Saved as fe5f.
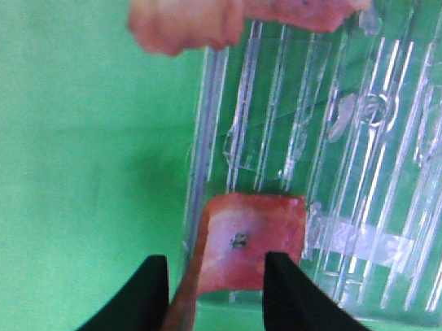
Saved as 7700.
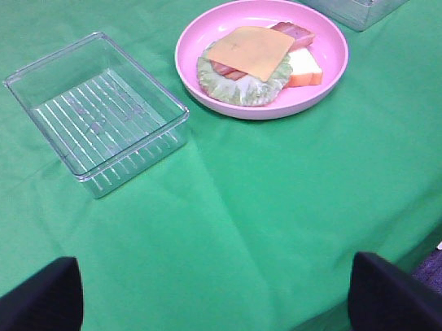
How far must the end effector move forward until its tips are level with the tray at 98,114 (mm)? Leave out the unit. 383
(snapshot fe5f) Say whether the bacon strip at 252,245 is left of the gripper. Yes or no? no
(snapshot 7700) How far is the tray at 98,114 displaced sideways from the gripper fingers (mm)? 135 to the left
